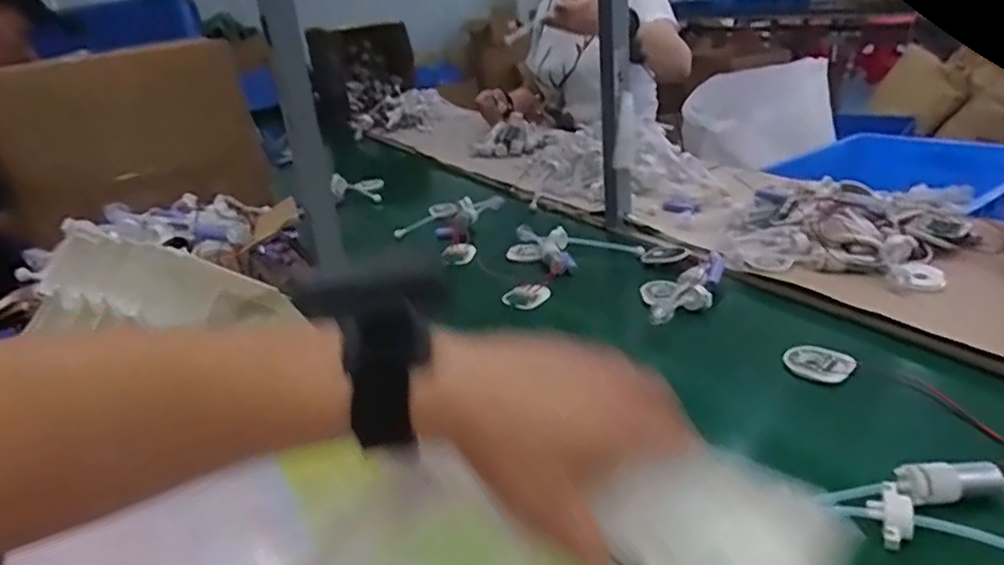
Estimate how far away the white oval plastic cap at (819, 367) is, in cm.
61.5
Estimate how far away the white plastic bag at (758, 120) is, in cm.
166.2
